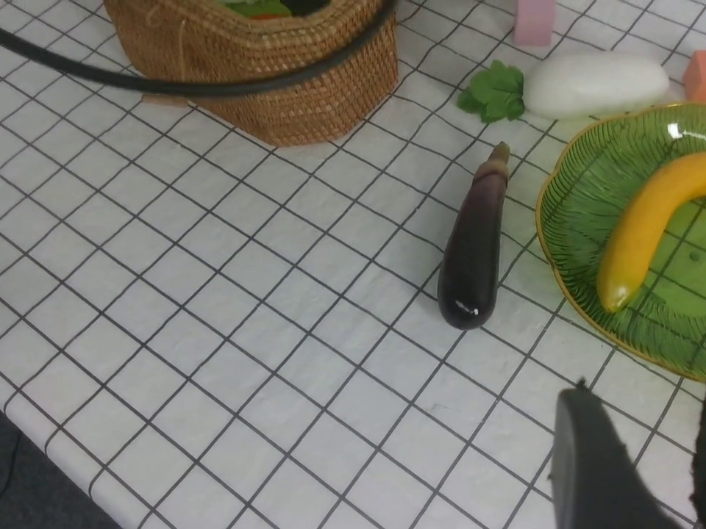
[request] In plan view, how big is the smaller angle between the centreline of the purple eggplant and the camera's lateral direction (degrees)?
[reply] 79 deg.
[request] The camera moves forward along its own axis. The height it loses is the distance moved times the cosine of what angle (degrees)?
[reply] 33 deg.
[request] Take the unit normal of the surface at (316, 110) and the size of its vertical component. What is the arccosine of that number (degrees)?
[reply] 85 deg.
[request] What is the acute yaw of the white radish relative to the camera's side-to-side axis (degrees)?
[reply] 0 deg.
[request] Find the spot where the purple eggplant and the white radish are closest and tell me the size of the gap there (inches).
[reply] 2.5 inches.
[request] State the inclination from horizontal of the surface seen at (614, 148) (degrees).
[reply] 50 deg.
